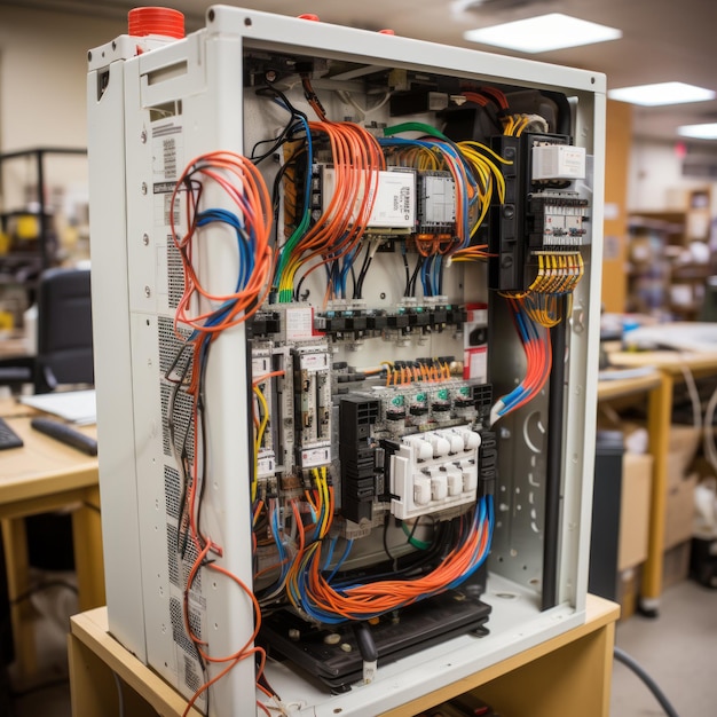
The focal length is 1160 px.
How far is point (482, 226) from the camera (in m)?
1.775
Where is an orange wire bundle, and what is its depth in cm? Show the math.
Position in the image: (247, 219)
Opposite edges: (220, 331), (227, 152)
Span in the image = √((227 - 220)² + (331 - 152)²) = 179 px
Real span ≈ 22.3 cm
Distance = focal length · real span / span in the image = 1160 · 22.3 / 179 = 144.5 cm
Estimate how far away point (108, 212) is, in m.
1.645
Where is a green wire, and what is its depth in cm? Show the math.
Position in the image: (415, 128)
Opposite edges: (385, 127), (449, 140)
Span in the image = √((449 - 385)² + (140 - 127)²) = 65 px
Real span ≈ 10.0 cm
Distance = focal length · real span / span in the image = 1160 · 10.0 / 65 = 178.5 cm
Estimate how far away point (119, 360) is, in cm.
165.6
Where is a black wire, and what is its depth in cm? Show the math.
Position in the image: (363, 270)
Opposite edges: (356, 298), (370, 244)
Span in the image = √((370 - 356)² + (298 - 244)²) = 56 px
Real span ≈ 8.5 cm
Distance = focal length · real span / span in the image = 1160 · 8.5 / 56 = 176.1 cm
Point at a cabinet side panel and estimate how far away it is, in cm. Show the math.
Position in the image: (115, 355)
Opposite edges: (101, 71), (128, 648)
Span in the image = √((128 - 101)² + (648 - 71)²) = 578 px
Real span ≈ 83.4 cm
Distance = focal length · real span / span in the image = 1160 · 83.4 / 578 = 167.4 cm
